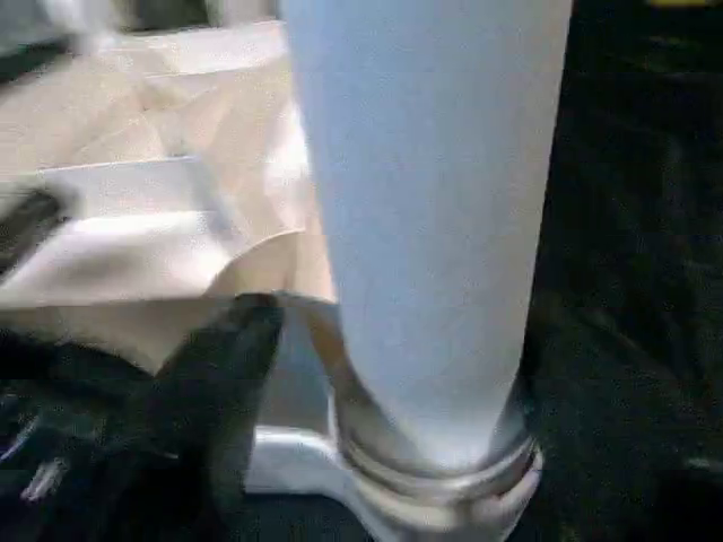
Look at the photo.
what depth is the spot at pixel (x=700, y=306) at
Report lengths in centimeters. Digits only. 21.0
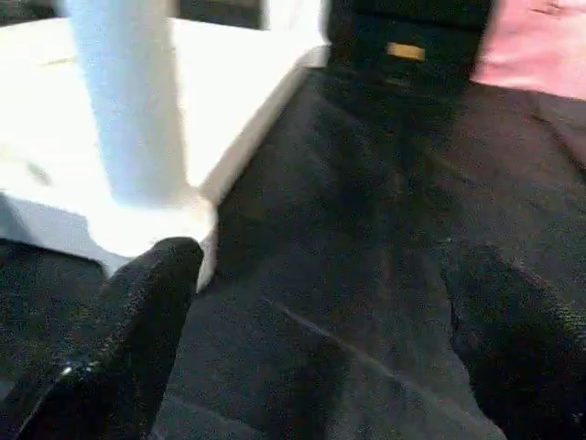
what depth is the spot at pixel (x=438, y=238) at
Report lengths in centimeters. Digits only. 24.9
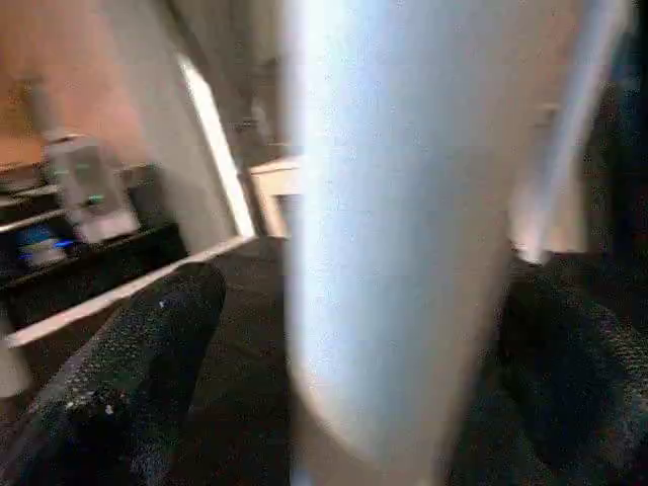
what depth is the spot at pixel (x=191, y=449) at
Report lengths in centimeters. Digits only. 34.2
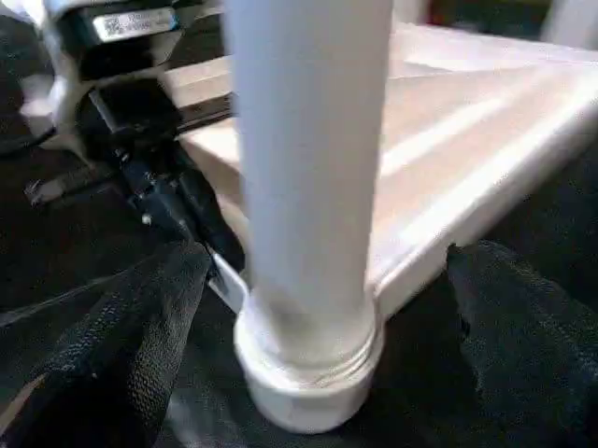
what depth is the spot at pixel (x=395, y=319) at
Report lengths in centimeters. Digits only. 19.5
